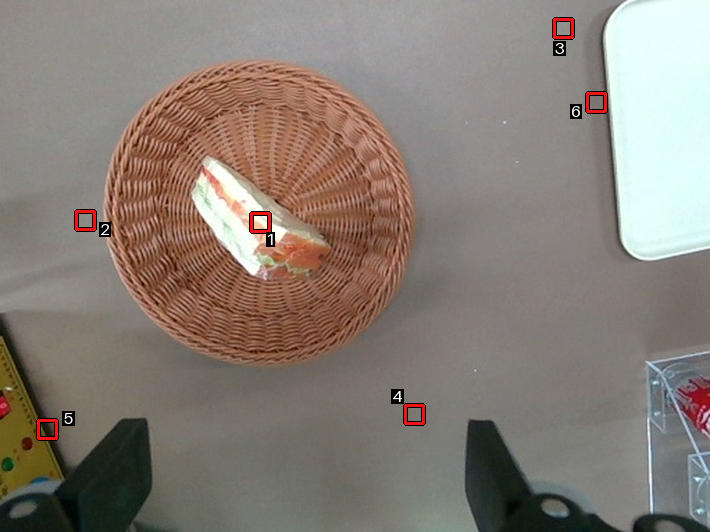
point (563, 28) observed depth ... 51.9 cm
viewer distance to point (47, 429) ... 62.3 cm
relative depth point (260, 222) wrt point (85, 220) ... -10.6 cm
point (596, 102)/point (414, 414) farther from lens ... point (414, 414)
